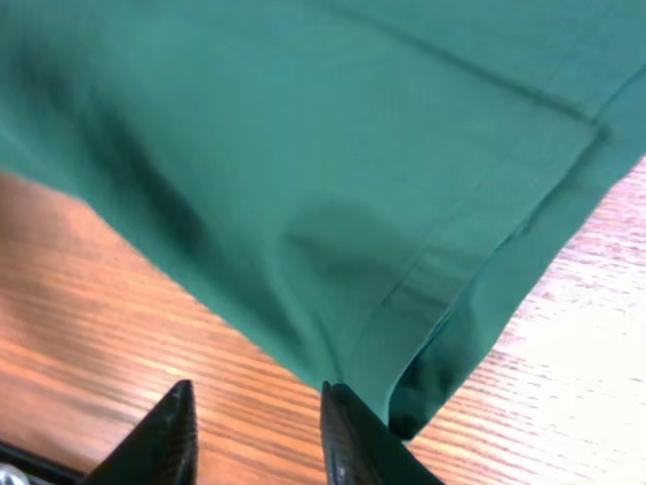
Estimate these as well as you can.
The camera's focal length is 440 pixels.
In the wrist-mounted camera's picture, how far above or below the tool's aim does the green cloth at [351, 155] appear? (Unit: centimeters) Up by 2.7 cm
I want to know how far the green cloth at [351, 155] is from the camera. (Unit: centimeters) ~18.7 cm
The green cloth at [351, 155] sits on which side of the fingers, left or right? Right
